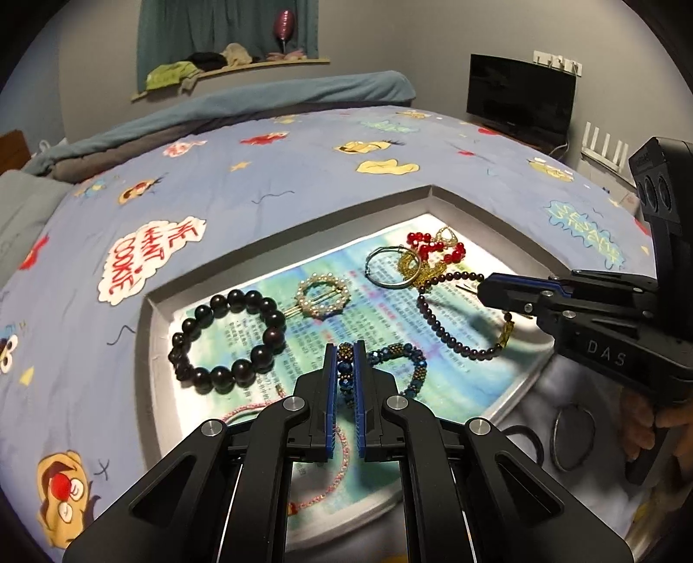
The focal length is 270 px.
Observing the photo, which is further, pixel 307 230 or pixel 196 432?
pixel 307 230

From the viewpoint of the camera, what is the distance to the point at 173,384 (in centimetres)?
14.5

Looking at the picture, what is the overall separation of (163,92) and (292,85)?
134.0 centimetres

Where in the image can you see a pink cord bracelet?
[333,454]

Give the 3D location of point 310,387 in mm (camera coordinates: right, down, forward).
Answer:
(-13, 36, 91)

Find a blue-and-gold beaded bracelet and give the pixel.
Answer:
(409, 364)

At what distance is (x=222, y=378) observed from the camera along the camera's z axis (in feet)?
0.469

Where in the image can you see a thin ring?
[572, 437]

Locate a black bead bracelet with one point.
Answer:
(230, 338)

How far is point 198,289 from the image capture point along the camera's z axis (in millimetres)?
189

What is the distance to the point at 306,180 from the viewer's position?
36.5 centimetres

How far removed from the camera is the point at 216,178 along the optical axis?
40.5 centimetres

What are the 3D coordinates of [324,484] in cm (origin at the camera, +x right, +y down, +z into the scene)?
(-1.1, 9.8, 10.5)

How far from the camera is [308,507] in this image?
0.094 meters

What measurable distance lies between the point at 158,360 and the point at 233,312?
7.0 centimetres

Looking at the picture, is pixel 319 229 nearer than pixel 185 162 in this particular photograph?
Yes

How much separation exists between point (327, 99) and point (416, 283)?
41.34 inches

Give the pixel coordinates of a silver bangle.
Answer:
(389, 268)

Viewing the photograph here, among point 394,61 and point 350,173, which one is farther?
point 394,61

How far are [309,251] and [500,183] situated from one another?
0.344 meters

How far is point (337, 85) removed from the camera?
90.8 cm

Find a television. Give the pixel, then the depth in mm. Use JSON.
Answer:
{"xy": [519, 98], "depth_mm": 978}

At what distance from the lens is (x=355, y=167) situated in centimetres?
39.7
